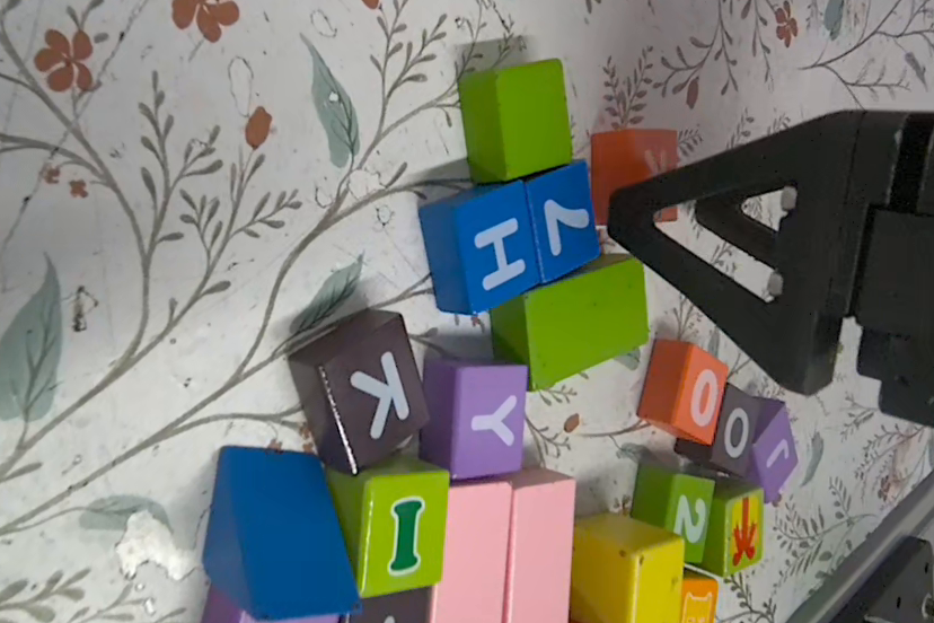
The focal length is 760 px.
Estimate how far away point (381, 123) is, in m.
0.214
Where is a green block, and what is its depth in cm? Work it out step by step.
Position in the image: (579, 319)
Endpoints: (557, 282), (593, 365)
Size in pixels = sqrt((593 - 557)^2 + (365 - 282)^2) = 90 px
Physical size ≈ 3.0 cm
Depth = focal length * physical size / size in pixels = 760 * 3.0 / 90 = 25.3 cm
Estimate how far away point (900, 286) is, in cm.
17.9
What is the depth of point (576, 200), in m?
0.241
